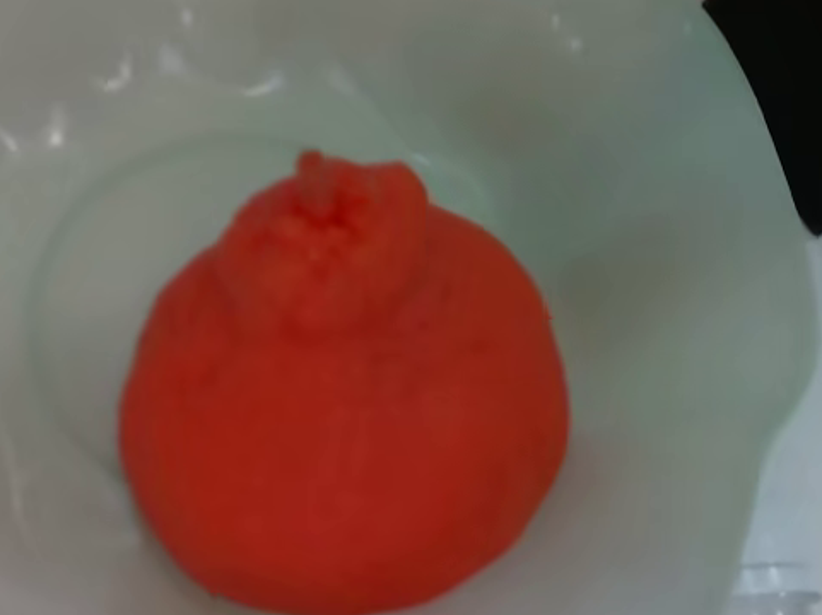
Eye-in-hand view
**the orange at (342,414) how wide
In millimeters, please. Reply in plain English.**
A grasp on the orange at (342,414) requires a jaw opening of about 81 mm.

